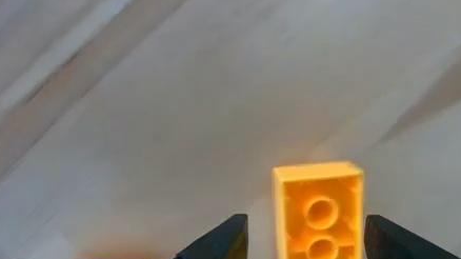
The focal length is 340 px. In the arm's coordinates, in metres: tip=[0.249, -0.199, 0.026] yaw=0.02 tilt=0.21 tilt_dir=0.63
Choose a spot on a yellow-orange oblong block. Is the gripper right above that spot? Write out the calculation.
Yellow-orange oblong block: at (318, 244)
Spot straight below the gripper: (299, 211)
Error right in the image ≈ 0.008 m
Error up in the image ≈ -0.013 m
Image right, in the arm's axes = (cos(yaw), sin(yaw)) = (cos(0.02), sin(0.02)) = (1.000, 0.020)
Image up, in the arm's axes = (-sin(yaw), cos(yaw)) = (-0.020, 1.000)
Move = error right × image right + error up × image up = 0.008 × (1.000, 0.020) + (-0.013) × (-0.020, 1.000) = (0.008, -0.013) m
Goal = tip + move = (0.249, -0.199) + (0.008, -0.013) = (0.257, -0.212) m
Length of the move = √(0.008² + (-0.013)²) = 0.015 m
Lined up (within 0.02 m)? 0.015 < 0.02, so yes
